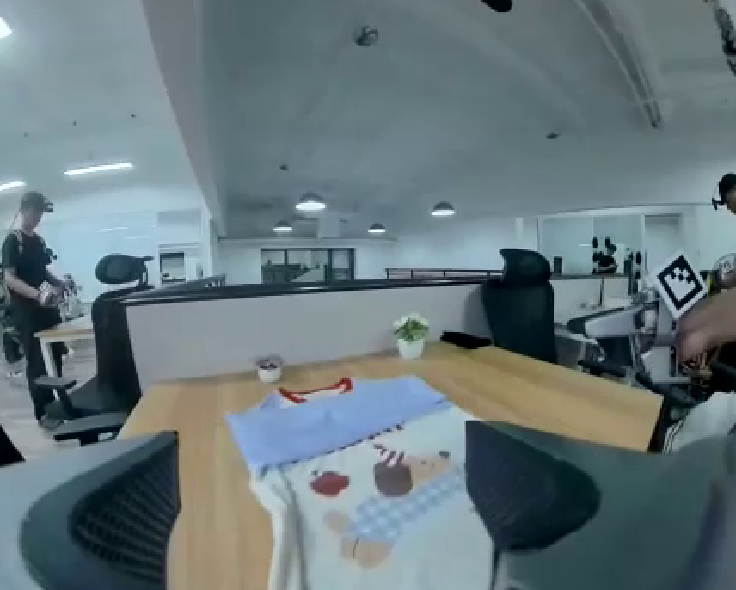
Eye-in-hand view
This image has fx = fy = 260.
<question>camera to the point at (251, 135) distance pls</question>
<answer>3.66 m</answer>
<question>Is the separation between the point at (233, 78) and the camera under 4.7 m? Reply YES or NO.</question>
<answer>YES</answer>
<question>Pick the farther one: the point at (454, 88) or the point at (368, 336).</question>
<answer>the point at (454, 88)</answer>
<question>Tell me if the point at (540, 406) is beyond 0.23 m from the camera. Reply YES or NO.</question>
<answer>YES</answer>
